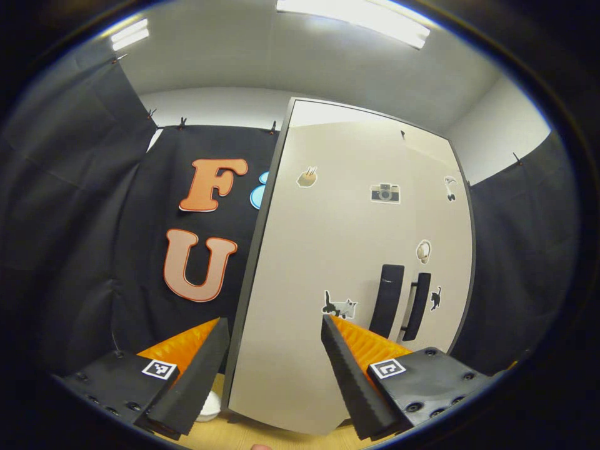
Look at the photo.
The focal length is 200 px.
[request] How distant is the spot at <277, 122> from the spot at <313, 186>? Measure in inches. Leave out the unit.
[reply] 39.8
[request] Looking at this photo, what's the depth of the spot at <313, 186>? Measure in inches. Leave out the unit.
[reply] 15.7
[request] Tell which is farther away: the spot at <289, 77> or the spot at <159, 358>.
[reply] spot at <289, 77>
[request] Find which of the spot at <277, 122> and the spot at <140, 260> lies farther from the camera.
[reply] spot at <277, 122>
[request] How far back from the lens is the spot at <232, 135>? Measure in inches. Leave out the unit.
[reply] 40.2
